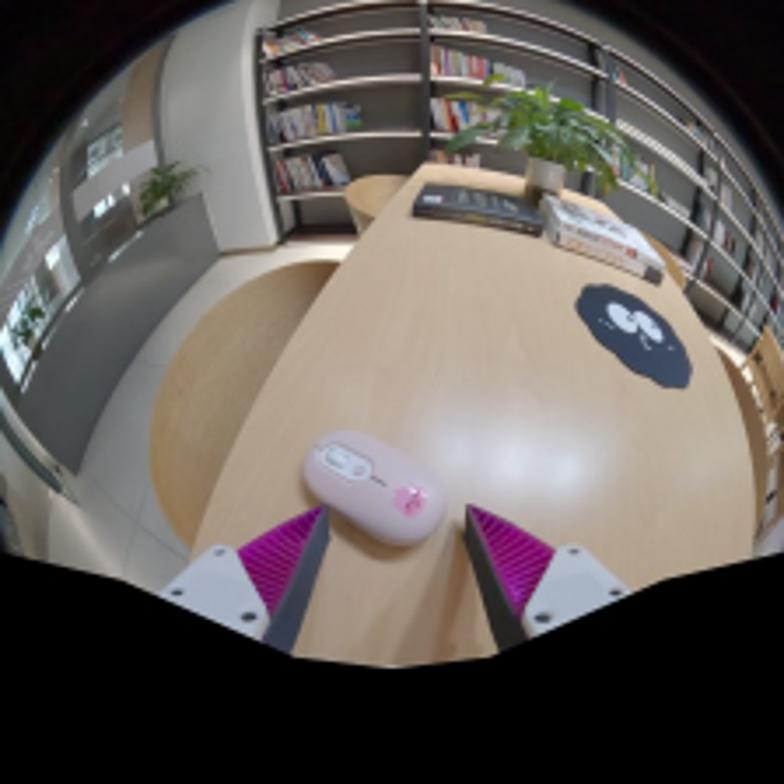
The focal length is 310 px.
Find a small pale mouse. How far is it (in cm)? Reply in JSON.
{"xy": [397, 498], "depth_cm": 17.7}
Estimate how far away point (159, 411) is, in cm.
28.1
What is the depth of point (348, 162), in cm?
174.9
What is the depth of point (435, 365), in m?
0.283
